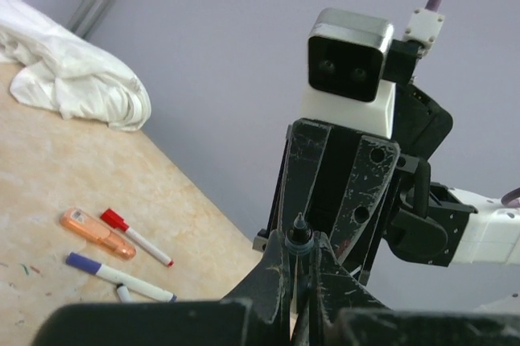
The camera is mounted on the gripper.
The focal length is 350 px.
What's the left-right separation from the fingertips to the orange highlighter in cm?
24.3 to the left
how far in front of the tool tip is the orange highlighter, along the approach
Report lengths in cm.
13.7
